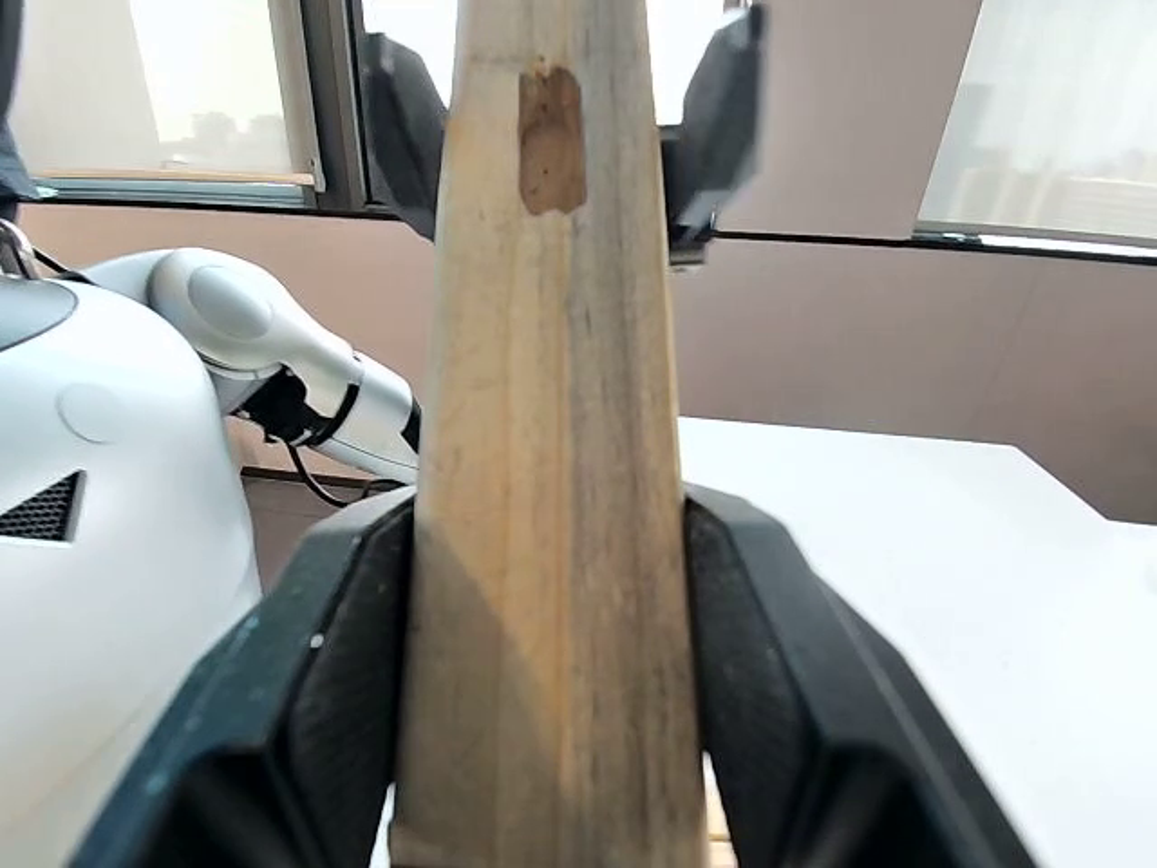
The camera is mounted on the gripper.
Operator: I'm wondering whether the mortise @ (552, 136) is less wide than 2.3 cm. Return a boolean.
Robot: true
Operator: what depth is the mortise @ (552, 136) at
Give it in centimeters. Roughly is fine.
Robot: 10 cm
